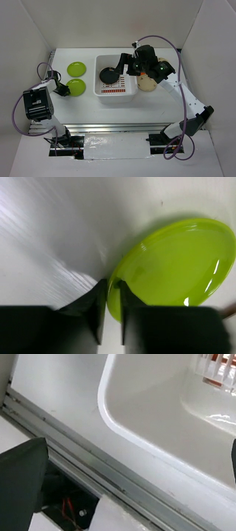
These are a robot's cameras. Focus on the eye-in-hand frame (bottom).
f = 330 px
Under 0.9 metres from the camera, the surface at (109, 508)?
yes
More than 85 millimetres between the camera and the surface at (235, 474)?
yes
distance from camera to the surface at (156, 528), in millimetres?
approximately 543 millimetres
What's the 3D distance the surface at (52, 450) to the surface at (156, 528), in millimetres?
approximately 281 millimetres
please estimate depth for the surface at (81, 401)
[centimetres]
approximately 61.8 centimetres
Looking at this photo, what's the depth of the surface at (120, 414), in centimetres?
approximately 36.1 centimetres
